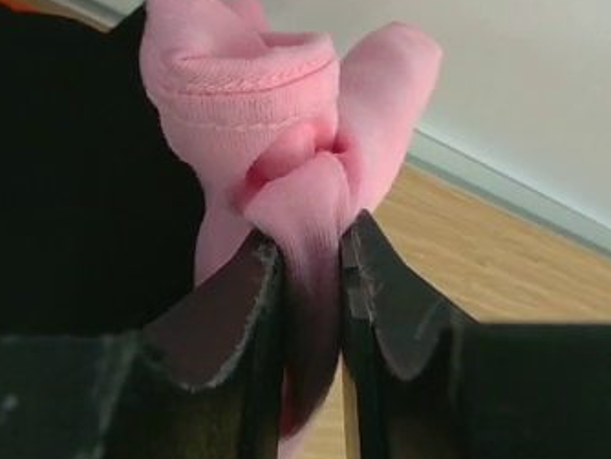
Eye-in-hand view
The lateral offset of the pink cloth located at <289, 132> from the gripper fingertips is 0.2 inches to the left.
